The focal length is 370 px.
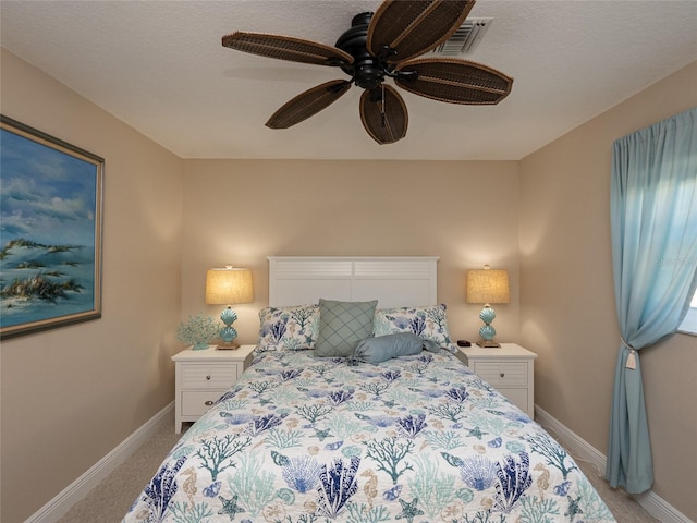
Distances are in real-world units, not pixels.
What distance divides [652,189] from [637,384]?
114 centimetres

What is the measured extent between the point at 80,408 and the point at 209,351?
3.50 feet

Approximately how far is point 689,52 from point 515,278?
2.24 metres

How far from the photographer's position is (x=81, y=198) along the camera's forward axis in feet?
7.55

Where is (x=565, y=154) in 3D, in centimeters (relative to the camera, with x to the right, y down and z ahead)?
(176, -87, 297)

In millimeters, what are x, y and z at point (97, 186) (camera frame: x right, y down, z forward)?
(-1666, -495, 2441)

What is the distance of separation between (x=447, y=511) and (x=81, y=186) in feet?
8.65

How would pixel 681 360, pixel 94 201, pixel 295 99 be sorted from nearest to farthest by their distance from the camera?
pixel 295 99
pixel 681 360
pixel 94 201

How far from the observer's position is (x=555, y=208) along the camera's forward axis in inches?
122

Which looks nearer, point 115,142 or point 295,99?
point 295,99

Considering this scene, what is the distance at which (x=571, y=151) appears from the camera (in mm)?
2902

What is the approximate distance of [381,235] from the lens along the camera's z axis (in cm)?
371

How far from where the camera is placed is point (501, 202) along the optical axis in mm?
3723

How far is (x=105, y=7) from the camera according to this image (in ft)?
5.04

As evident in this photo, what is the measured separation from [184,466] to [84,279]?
158cm

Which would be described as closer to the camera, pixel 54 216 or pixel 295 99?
pixel 295 99

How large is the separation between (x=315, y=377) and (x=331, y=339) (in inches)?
20.9

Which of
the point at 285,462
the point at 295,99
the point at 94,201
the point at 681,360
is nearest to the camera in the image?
the point at 285,462

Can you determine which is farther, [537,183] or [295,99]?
[537,183]

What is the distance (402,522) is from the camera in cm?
133

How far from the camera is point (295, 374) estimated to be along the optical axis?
2.34m

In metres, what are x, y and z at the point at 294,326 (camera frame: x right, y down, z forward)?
(-0.45, 0.54, 3.05)

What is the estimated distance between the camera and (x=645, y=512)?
213 cm
